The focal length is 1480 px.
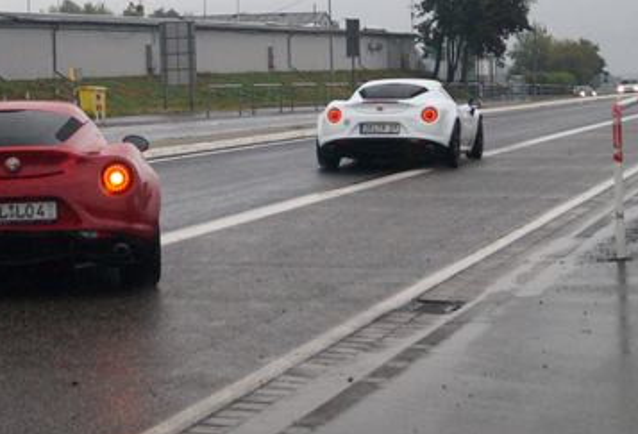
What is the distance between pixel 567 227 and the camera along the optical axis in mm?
13664

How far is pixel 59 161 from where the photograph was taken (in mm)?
9742

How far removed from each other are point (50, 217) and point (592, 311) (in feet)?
11.4

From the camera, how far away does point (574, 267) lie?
10898 millimetres

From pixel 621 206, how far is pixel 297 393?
4861 mm

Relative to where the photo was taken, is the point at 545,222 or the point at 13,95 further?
the point at 13,95

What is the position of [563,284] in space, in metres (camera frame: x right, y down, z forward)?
(1.64, 0.45, 10.04)

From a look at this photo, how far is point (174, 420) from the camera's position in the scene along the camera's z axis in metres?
6.36

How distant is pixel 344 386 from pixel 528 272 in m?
4.01

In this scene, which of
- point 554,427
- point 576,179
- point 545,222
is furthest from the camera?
point 576,179

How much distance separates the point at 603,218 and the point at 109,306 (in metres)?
6.25

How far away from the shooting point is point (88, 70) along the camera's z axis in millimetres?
71089

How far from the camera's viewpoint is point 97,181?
384 inches

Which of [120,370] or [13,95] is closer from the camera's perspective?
[120,370]

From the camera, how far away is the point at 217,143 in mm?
27790

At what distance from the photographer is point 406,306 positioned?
9.43 m

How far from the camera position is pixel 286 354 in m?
7.86

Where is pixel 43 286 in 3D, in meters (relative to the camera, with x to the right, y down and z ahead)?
(-1.94, 0.49, 10.44)

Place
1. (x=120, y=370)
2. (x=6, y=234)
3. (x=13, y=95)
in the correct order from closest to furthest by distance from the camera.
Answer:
(x=120, y=370) → (x=6, y=234) → (x=13, y=95)

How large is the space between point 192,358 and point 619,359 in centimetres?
219

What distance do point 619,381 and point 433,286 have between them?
326cm

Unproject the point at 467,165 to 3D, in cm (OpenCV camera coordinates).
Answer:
(225, -79, 2257)

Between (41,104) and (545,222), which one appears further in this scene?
(545,222)
